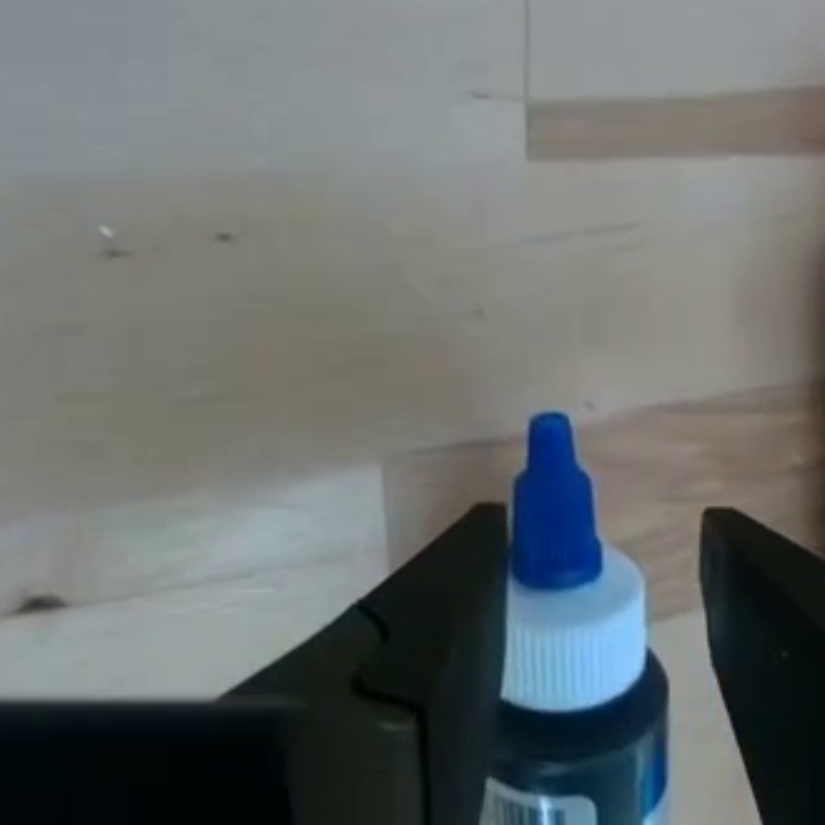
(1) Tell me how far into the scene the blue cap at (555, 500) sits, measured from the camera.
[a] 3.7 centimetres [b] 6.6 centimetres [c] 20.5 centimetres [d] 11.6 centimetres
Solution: [d] 11.6 centimetres
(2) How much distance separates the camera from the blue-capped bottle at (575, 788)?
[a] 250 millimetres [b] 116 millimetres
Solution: [b] 116 millimetres
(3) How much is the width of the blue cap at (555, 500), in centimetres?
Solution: 1.1 centimetres.
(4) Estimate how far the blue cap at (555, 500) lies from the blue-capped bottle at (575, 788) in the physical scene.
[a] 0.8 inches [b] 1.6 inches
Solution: [b] 1.6 inches
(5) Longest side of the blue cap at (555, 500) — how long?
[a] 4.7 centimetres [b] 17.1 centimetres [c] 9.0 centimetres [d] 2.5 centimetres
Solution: [d] 2.5 centimetres
